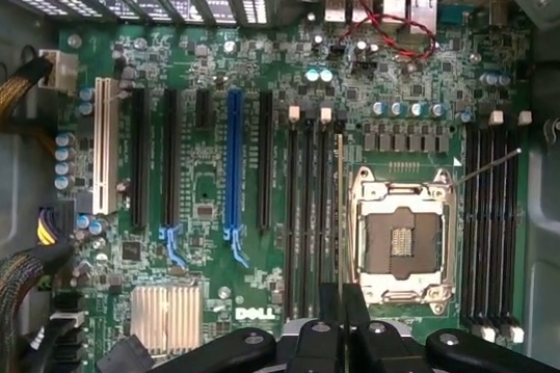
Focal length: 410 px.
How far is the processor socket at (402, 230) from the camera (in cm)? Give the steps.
True span ≈ 8.2 cm
Endpoints: (401, 303), (404, 184)
Span in the image = √((404 - 401)² + (303 - 184)²) = 119 px
Distance from the camera = focal length · true span / span in the image = 410 · 8.2 / 119 = 28.3 cm
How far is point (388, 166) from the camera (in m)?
0.283
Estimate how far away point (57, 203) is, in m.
0.264
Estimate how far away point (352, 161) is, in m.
0.282
